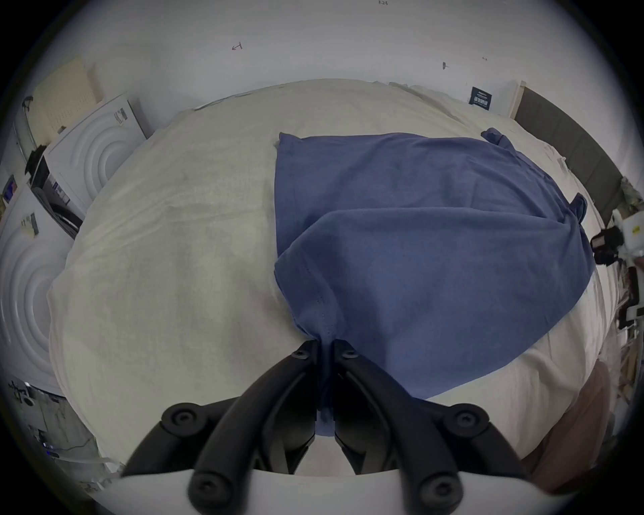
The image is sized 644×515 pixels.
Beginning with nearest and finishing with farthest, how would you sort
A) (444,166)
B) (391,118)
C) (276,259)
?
(276,259)
(444,166)
(391,118)

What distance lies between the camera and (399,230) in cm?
14.6

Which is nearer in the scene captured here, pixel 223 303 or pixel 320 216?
pixel 223 303

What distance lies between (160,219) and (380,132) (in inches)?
13.69

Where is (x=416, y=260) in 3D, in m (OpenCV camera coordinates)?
(0.073, 0.002, 0.138)

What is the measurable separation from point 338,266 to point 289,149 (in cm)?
18.8

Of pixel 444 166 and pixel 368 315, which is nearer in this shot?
pixel 368 315

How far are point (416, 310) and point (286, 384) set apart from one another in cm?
10.1

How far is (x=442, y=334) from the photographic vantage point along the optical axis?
0.383ft

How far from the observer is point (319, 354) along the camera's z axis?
9.4 centimetres

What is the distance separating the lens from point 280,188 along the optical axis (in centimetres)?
18.5

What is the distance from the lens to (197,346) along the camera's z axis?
11.7 cm

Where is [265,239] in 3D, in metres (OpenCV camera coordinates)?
(-0.049, -0.016, 0.160)

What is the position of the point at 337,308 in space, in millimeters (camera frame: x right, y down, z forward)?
(10, 34, 125)

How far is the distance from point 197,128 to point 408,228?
56.2 cm

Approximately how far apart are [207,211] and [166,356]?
0.151 metres

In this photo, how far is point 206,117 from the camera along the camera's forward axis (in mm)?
411

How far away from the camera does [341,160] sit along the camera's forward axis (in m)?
0.206

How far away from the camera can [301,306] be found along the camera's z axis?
12.4 centimetres

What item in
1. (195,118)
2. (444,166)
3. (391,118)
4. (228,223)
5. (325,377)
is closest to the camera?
(325,377)

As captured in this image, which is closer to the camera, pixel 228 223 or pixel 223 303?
pixel 223 303

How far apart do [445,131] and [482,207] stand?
0.236 m

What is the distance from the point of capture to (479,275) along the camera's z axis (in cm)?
13.2
